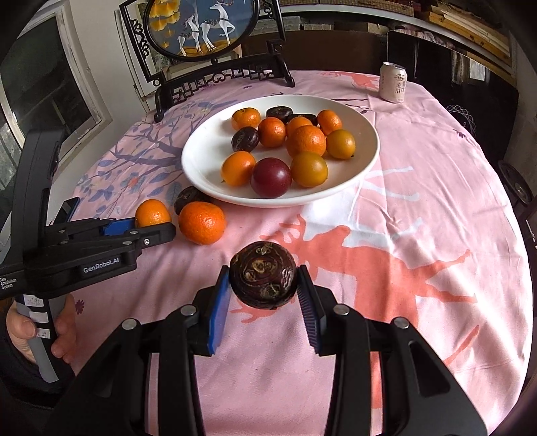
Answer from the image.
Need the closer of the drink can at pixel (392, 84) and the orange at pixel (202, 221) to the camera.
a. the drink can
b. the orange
b
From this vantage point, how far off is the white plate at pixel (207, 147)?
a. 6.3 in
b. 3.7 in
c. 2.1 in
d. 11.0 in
d
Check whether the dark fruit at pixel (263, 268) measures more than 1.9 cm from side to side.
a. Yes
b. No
a
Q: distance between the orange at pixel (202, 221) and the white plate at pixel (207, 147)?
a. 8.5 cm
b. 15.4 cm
b
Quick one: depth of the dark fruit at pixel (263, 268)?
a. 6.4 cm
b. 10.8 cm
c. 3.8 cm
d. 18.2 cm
b
